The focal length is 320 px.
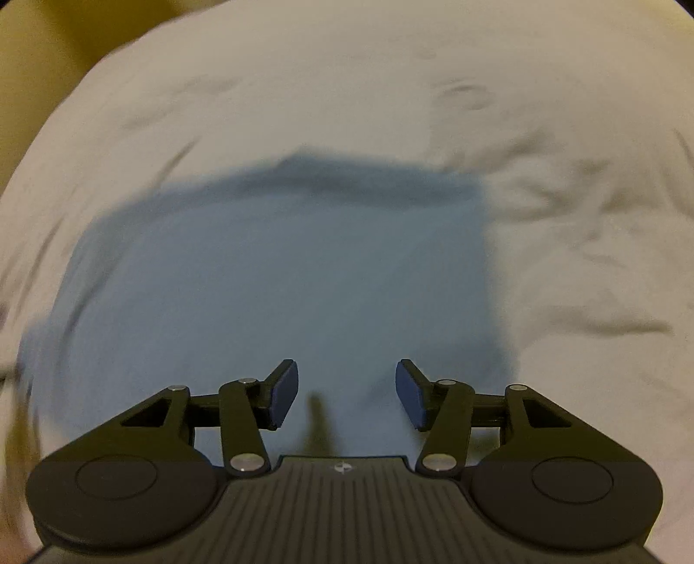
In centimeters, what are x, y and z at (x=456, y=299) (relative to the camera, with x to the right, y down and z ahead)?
(7.8, 0.3, 22.7)

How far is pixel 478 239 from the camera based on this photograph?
244 millimetres

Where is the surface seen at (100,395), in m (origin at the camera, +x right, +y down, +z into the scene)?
(-0.240, 0.096, 0.233)

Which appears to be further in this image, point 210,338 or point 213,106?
point 213,106

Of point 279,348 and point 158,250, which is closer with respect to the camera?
point 279,348

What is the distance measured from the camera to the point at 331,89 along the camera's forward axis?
34.5 centimetres

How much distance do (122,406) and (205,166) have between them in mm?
280

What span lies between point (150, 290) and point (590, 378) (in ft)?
1.28

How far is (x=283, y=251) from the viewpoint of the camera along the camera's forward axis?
0.27m

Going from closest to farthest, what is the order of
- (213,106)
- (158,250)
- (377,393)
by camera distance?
(377,393) < (158,250) < (213,106)

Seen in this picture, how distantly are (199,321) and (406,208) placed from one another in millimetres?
202

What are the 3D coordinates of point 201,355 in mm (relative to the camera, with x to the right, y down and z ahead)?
(-121, 49, 243)

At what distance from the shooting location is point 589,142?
0.680 feet

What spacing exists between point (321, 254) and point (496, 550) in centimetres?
24.6

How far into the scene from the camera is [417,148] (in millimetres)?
280

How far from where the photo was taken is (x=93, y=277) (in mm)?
308

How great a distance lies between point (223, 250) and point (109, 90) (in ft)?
2.32

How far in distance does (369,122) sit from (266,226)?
153 millimetres

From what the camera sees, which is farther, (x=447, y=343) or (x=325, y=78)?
(x=325, y=78)

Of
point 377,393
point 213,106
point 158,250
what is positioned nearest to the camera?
point 377,393

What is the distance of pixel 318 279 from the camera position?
255 mm

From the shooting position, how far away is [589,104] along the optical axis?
0.686ft

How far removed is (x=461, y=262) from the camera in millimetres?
239
